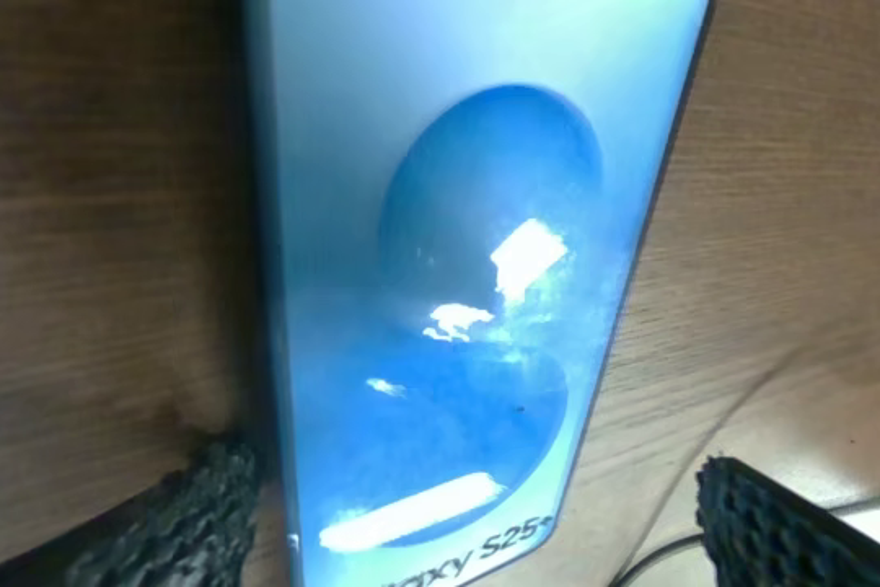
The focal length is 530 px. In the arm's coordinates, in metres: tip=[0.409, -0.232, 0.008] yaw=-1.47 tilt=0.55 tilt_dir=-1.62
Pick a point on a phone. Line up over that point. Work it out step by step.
Phone: pixel (453, 279)
Spot straight below the gripper: (441, 426)
Offset right in the picture ≈ 0.003 m
Offset up in the picture ≈ 0.034 m
Picture right, in the arm's axes = (cos(yaw), sin(yaw)) = (cos(-1.47), sin(-1.47)) = (0.101, -0.995)
Picture up, in the arm's axes = (-sin(yaw), cos(yaw)) = (0.995, 0.101)
Move = offset right × picture right + offset up × picture up = 0.003 × (0.101, -0.995) + 0.034 × (0.995, 0.101) = (0.034, 0.000) m
Target = tip + move = (0.409, -0.232) + (0.034, 0.000) = (0.443, -0.232) m
Distance to move = √(0.034² + 0.000²) = 0.034 m
Lined up already (within 0.02 m)? 0.034 ≥ 0.02, so no
